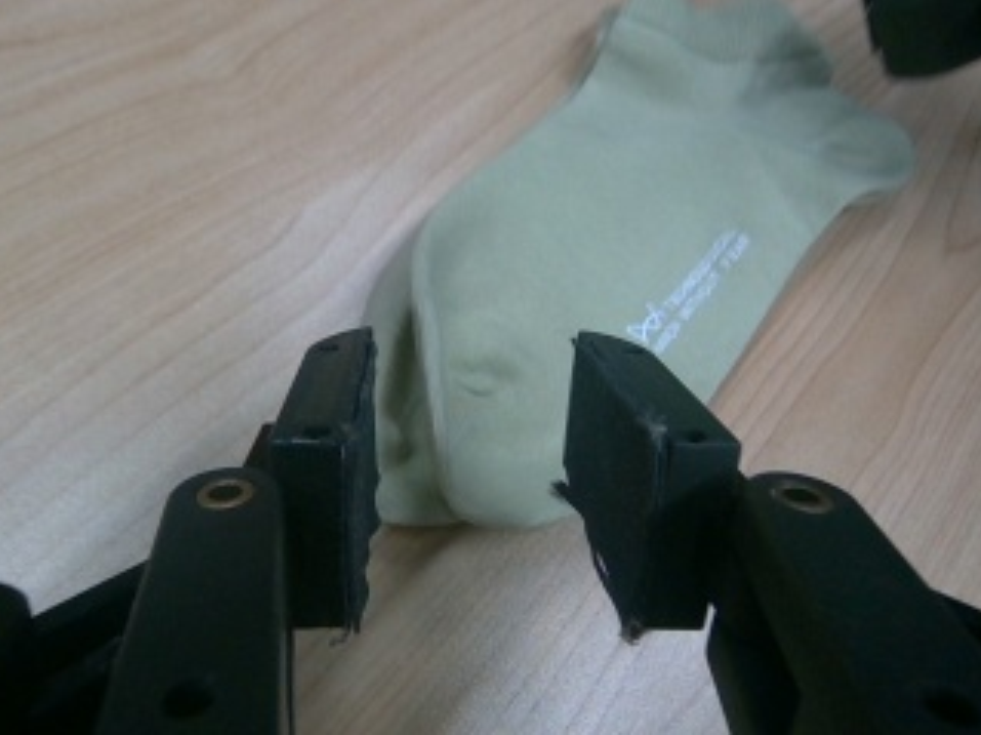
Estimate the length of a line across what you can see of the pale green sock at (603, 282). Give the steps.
Real size ≈ 7.8 cm
Edges: (477, 168), (717, 384)
Apparent size = √((717 - 477)² + (384 - 168)²) = 323 px
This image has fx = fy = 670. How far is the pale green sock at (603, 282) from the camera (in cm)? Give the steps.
Distance from the camera = focal length × real size / apparent size = 670 × 7.8 / 323 = 16.2 cm
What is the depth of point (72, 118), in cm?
17.2
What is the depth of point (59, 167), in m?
0.165
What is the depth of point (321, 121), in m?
0.183
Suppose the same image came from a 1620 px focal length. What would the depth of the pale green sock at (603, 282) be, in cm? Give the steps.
Distance from the camera = focal length × real size / apparent size = 1620 × 7.8 / 323 = 39.1 cm
